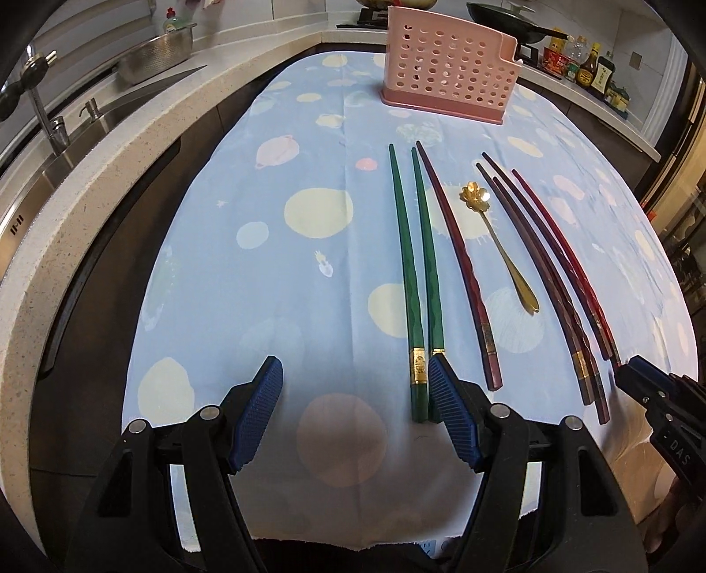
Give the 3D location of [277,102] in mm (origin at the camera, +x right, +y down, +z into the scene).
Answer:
(-105, -252, 299)

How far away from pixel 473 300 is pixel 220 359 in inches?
6.14

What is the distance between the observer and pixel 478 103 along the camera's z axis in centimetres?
28.5

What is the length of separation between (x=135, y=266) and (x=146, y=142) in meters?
0.13

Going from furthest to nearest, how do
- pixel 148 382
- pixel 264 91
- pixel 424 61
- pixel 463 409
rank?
pixel 264 91, pixel 424 61, pixel 148 382, pixel 463 409

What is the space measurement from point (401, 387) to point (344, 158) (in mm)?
198

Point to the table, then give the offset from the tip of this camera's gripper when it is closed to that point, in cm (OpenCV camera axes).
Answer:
[274, 308], offset (-4.6, -2.1, 2.4)

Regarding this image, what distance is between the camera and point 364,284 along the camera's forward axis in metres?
0.16

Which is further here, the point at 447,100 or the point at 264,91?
the point at 264,91

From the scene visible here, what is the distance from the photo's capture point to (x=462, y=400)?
82 millimetres

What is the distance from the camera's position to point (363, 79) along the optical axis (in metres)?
0.36

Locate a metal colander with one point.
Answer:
[154,57]

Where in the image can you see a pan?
(507, 22)

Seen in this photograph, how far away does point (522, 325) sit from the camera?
0.500ft

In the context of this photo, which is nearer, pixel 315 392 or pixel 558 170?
pixel 315 392

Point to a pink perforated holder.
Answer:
[446, 74]

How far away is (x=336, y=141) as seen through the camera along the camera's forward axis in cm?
24.3

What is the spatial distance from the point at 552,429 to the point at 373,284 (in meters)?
0.12

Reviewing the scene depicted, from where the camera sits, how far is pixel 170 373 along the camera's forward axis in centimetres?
13.1

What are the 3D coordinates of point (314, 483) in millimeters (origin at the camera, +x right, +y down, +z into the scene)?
(-19, 97, 107)

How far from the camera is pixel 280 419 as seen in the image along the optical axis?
0.12 m

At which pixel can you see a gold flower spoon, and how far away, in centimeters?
(498,243), 18.6 centimeters
